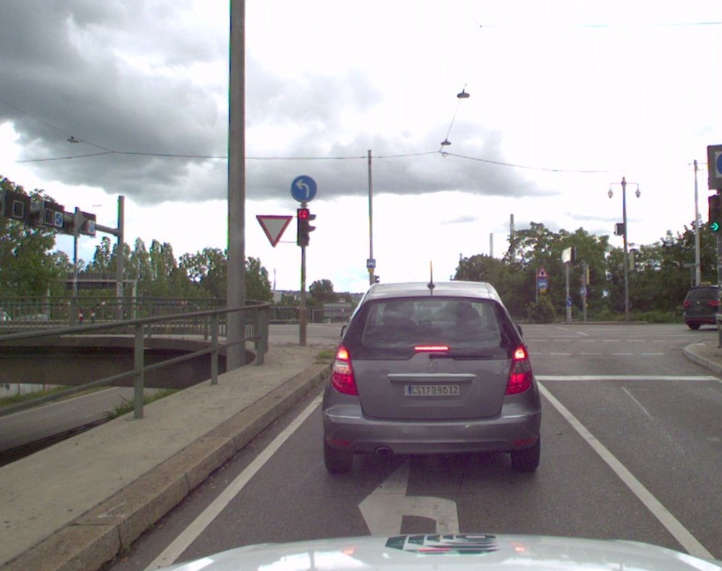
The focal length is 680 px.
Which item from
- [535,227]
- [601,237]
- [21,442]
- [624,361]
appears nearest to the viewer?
[624,361]

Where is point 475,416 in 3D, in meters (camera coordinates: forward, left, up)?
(5.10, -0.90, -0.99)

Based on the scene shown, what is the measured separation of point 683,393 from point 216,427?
6245 millimetres

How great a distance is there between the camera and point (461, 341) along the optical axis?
18.0 ft

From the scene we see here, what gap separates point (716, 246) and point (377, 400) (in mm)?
48913

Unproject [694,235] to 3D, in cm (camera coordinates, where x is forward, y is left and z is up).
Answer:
(4666, -2443, 358)

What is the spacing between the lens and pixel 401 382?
208 inches

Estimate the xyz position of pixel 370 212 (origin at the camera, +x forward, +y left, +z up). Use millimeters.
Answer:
(46787, -909, 4944)

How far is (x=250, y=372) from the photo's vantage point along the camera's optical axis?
1073cm

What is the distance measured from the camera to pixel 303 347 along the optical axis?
604 inches

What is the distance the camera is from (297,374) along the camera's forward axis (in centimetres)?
1043

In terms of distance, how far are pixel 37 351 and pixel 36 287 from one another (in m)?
70.0

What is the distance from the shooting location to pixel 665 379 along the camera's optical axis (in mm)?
10352

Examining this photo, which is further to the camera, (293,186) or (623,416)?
(293,186)

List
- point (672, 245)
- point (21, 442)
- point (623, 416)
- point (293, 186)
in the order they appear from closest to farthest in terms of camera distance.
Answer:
point (623, 416) < point (293, 186) < point (21, 442) < point (672, 245)

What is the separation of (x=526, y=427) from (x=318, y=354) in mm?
8809

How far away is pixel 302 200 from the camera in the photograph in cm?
1575

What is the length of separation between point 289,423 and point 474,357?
3184 mm

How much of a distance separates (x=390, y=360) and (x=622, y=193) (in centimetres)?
2603

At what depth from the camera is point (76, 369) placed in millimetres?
19204

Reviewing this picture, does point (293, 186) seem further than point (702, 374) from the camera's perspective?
Yes

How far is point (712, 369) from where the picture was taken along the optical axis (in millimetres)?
11483

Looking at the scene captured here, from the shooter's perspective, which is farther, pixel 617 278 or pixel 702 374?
pixel 617 278
